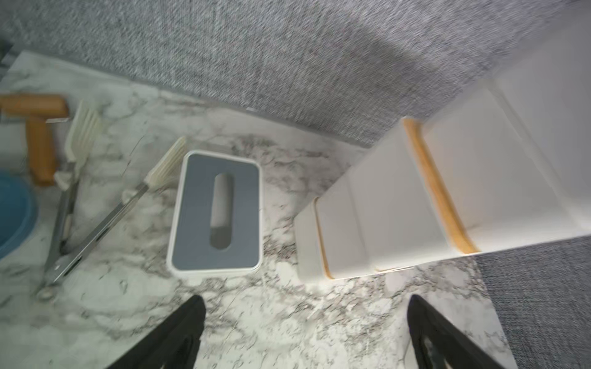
how much to nudge the hand left or right for the loose grey-lidded box at (217, 211)
I need it in centimeters. Answer in JSON. Count right as positive.
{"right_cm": -13.0}
In the direction the gripper is pointing, how far off is the loose grey-lidded box at (217, 211)? I need it in centimeters. Answer in JSON.
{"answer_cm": 20.5}
